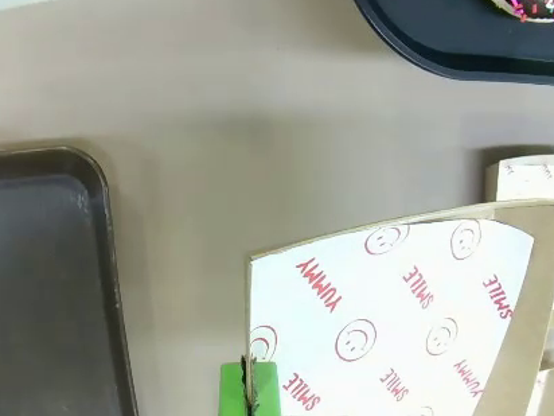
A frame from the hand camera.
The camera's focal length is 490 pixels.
Is point (434, 142) less than 20 cm out from the lens? (Y/N)

N

What's the 3D distance point (335, 7) to point (545, 90)? Reply in plain English.

Straight line: 19.2 cm.

how far point (41, 167) from point (262, 123)
Reply in plain English.

About 15.5 cm apart.

How far off is point (230, 331) from whoever took this picture? Reply in plain English.

Looks like 35.3 cm.

Checking: how far is point (54, 284) from my camera right now? Reply in plain English.

That's 32.5 cm.

What's the depth to point (335, 7)? Reply in plain English.

Close to 32.4 cm.

Is point (41, 167) less than 66 cm from the camera? (Y/N)

Y

Find the distance between point (262, 123) and the camera. Reply in plain English.

About 33.0 cm from the camera.

